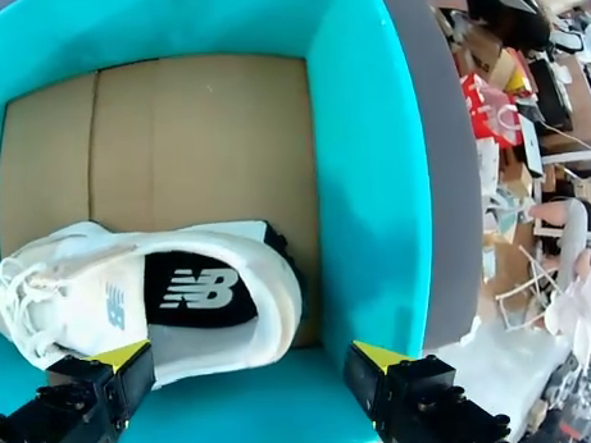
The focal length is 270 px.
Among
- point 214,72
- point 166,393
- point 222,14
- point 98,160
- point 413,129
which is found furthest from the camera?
point 214,72

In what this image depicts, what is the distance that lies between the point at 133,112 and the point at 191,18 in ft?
0.332

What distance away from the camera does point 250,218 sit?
22.6cm

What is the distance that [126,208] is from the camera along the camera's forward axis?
0.202m

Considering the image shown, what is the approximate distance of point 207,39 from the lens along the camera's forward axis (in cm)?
19.4

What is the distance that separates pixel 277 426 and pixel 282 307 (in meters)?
0.074

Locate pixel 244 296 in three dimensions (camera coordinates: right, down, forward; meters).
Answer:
(-0.035, 0.052, 0.181)

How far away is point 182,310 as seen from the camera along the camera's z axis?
0.172m

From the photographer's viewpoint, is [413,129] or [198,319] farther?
[198,319]

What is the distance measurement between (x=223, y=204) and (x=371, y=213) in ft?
0.411

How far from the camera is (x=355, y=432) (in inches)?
4.55

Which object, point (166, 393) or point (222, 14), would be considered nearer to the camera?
point (166, 393)

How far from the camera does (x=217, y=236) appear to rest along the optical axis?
14.1 cm

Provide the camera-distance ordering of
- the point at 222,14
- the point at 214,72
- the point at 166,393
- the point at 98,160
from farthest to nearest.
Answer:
the point at 214,72, the point at 98,160, the point at 222,14, the point at 166,393

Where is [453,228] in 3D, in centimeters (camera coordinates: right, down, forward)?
(19.1, 0.5, 28.7)

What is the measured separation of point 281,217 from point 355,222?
8.1cm

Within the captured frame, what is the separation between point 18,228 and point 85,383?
0.849ft

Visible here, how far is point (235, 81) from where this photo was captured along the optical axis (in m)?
0.224

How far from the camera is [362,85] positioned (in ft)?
0.472

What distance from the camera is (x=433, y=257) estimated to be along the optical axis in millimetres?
280

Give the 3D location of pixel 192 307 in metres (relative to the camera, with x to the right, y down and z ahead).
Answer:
(-0.071, 0.061, 0.174)

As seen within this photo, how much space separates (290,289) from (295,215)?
106 mm

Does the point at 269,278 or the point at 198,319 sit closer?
the point at 269,278
